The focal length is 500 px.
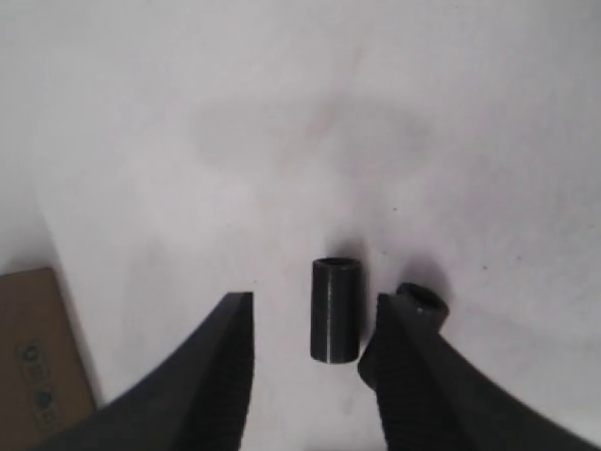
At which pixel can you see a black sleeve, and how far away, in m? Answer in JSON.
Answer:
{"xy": [337, 309], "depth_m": 0.173}

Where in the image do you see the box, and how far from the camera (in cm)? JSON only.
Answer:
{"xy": [30, 361], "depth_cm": 24.3}

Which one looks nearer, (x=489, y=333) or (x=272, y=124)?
(x=489, y=333)

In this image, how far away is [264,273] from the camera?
0.20 meters

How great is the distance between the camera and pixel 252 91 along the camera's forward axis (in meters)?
0.19

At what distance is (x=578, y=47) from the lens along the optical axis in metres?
0.14

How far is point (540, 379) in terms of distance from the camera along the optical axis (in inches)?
6.15

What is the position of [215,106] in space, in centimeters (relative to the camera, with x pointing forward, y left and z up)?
(20.3, 3.5, 4.8)

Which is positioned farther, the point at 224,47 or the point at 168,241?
the point at 168,241

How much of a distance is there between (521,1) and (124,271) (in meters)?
0.19

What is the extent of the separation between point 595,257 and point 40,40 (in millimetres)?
256

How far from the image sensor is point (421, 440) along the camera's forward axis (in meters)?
0.08

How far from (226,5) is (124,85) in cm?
6.3

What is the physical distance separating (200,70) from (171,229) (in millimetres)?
69

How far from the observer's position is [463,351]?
0.546 ft

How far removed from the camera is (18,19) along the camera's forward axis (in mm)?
254

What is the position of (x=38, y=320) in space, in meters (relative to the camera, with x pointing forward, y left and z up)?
(0.253, 0.127, -0.046)

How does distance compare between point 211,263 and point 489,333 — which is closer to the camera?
point 489,333

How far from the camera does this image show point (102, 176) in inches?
9.37
